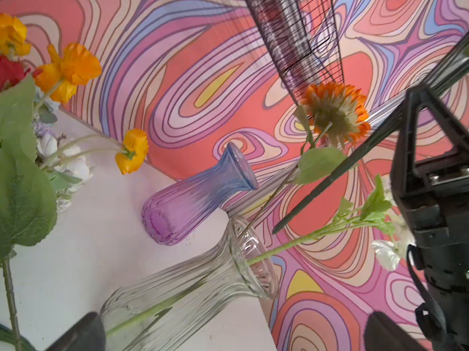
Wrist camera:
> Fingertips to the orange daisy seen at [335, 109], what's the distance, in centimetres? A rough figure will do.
36 centimetres away.
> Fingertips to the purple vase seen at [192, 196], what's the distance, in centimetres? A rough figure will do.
42 centimetres away.
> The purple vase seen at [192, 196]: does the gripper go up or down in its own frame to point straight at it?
The gripper should go down.
